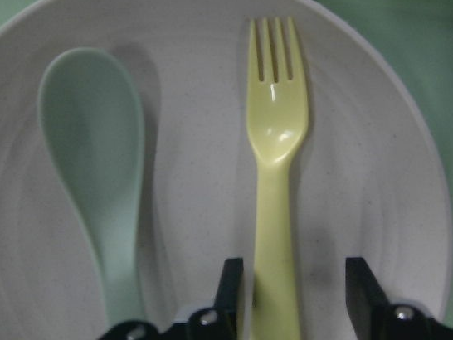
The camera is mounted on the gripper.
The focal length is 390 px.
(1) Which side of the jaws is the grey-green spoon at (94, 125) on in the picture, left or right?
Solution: left
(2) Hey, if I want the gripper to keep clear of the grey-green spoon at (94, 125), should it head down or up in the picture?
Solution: down
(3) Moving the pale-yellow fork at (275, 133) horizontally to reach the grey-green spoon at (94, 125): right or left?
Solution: left
